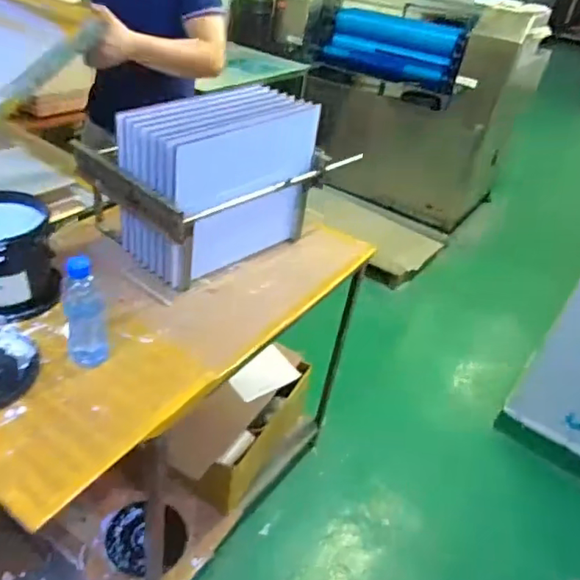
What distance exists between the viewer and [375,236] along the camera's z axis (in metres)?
2.814

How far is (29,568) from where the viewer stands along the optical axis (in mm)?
1352

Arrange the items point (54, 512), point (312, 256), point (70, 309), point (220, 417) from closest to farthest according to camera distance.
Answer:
point (54, 512) → point (70, 309) → point (312, 256) → point (220, 417)

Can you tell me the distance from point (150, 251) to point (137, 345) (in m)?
0.253

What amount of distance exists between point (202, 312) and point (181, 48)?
2.424 feet

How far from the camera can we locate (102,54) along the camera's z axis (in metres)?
1.284

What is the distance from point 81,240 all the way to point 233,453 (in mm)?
747

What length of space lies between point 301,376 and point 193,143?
0.897m

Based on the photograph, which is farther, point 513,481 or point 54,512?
point 513,481

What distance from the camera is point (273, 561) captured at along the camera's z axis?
156.7 cm

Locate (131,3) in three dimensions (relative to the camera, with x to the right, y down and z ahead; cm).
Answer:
(-45.2, -79.5, 147.2)

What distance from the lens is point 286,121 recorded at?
116.5 centimetres

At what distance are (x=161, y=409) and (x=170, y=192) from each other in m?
0.413

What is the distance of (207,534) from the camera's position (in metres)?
1.408

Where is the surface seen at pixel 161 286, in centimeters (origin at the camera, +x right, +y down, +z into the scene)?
(-28.8, -0.7, 114.4)

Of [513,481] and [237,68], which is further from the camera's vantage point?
[237,68]

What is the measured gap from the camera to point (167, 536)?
4.416 ft

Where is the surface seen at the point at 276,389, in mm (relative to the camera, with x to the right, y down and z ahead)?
(-55, 306, 1638)

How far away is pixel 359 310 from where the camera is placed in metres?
2.960

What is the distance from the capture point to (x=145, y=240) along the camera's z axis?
45.89 inches

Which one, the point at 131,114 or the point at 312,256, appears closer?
the point at 131,114

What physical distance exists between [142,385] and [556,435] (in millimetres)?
1613

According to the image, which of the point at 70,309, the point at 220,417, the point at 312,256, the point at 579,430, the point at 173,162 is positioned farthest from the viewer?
the point at 579,430
